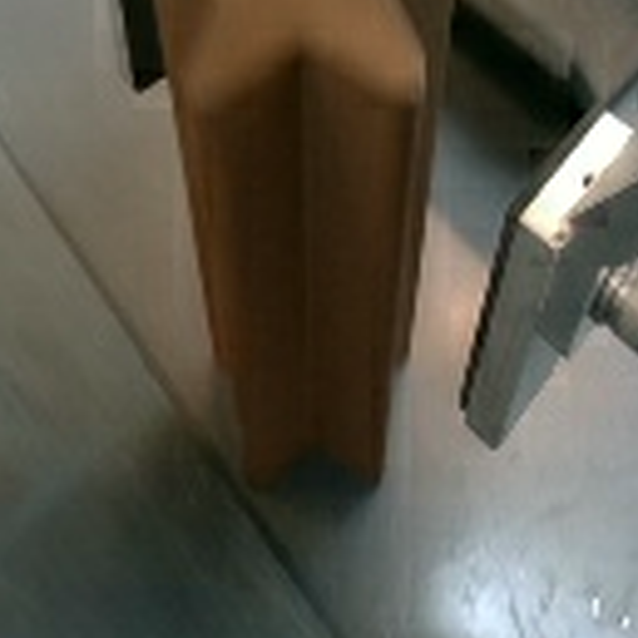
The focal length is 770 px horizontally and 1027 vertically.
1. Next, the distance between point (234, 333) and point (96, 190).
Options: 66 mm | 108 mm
108 mm
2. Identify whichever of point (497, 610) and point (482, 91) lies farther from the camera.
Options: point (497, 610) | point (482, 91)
point (482, 91)
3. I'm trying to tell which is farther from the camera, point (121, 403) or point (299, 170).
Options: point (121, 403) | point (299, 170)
point (121, 403)
